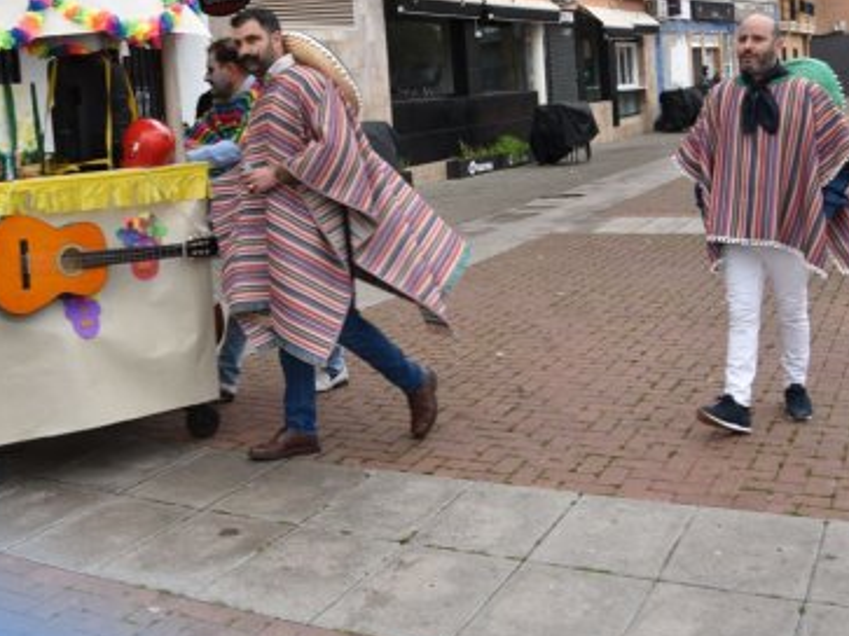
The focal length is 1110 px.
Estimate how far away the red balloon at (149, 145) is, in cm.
501.6
